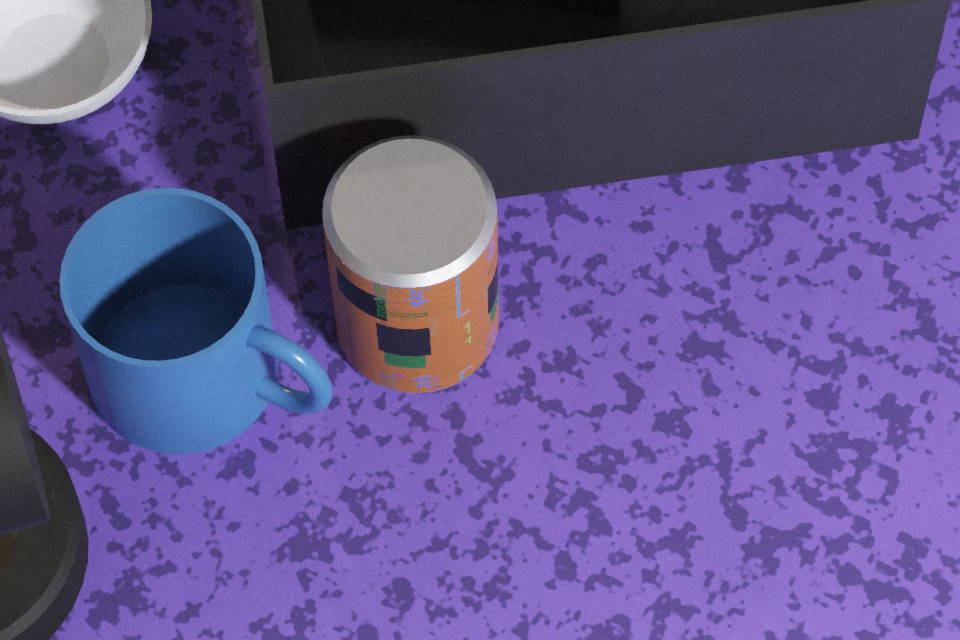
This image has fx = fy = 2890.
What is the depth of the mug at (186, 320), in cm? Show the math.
Real span ~ 12.0 cm
Opposite edges: (142, 191), (228, 441)
Apparent span = sqrt((228 - 142)**2 + (441 - 191)**2) = 264 px
Distance from the camera = focal length * real span / apparent span = 2890 * 12.0 / 264 = 131.4 cm
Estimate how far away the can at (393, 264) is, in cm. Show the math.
Real span ~ 7.2 cm
Opposite edges: (329, 267), (497, 260)
Apparent span = sqrt((497 - 329)**2 + (267 - 260)**2) = 168 px
Distance from the camera = focal length * real span / apparent span = 2890 * 7.2 / 168 = 123.9 cm
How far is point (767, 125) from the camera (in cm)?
132.5
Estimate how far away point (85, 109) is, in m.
1.333
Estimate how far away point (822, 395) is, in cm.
129.8
